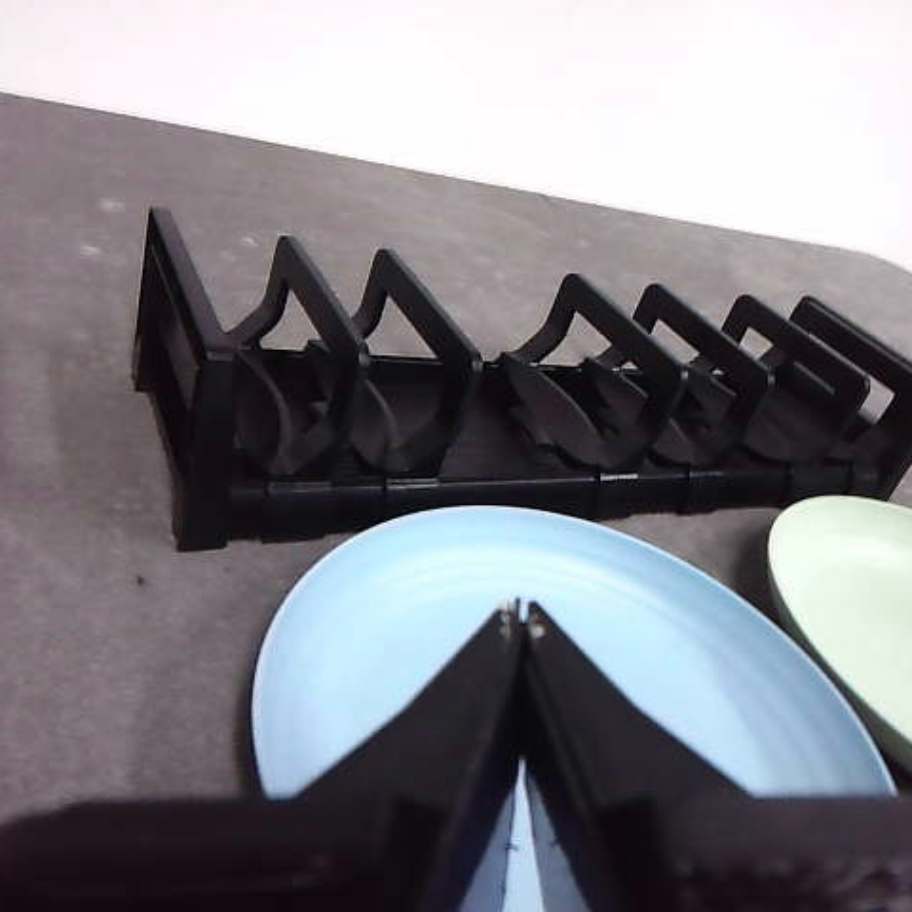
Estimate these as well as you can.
| the rack at pixel (525, 409) left/right from fingers | 0.3 cm to the right. |
| the blue plate at pixel (658, 656) left/right from fingers | 5.3 cm to the right. |
| Image-frame vertical shift to point the fingers at the blue plate at pixel (658, 656) | Down. |
